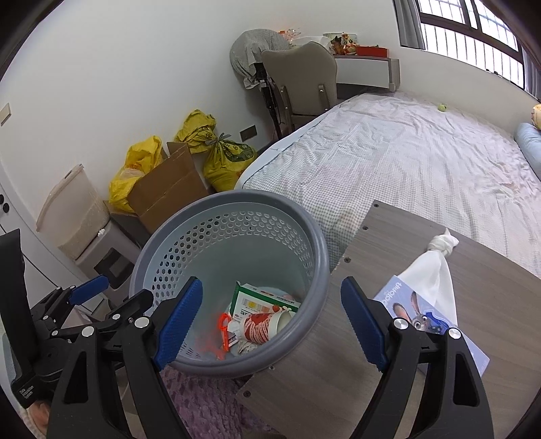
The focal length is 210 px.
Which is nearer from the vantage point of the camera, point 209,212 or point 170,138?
point 209,212

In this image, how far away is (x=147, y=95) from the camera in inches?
33.17

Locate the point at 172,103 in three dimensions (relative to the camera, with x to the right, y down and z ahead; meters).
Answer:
(-0.599, -0.768, 0.984)

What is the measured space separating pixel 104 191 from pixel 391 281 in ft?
4.205

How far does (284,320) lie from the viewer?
33.7cm

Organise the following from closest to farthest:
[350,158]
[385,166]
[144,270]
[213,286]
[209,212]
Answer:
[144,270] → [209,212] → [213,286] → [385,166] → [350,158]

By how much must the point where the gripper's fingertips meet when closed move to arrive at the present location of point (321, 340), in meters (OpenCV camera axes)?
(0.048, 0.071, 0.049)

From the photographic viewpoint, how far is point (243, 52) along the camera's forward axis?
3.239 feet

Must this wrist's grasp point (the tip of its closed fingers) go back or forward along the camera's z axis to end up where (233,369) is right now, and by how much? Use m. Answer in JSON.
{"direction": "forward", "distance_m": 0.022}

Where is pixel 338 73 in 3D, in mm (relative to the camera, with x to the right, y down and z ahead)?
(437, -1011, 1005)

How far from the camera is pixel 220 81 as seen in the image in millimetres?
1142

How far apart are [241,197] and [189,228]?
10.5cm

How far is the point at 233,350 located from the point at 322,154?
549 millimetres

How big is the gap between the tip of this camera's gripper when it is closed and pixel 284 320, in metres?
0.241

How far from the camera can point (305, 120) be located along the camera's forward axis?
3.934ft

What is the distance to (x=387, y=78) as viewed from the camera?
827 mm

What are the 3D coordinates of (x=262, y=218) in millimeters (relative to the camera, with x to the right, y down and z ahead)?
(-14, -19, 338)

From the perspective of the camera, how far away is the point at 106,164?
826 millimetres

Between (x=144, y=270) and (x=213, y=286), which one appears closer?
(x=144, y=270)

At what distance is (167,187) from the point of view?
0.894 metres

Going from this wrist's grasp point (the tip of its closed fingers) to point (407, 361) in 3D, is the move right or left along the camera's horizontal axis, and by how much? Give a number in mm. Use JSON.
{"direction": "right", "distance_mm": 46}

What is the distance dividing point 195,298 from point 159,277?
0.235 metres

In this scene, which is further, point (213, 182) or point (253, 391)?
point (213, 182)

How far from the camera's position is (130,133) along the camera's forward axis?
871 millimetres

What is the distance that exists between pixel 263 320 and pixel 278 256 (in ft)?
0.389

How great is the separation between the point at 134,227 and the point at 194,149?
1.977 ft

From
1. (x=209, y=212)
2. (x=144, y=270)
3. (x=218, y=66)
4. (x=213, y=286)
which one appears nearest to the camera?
(x=144, y=270)
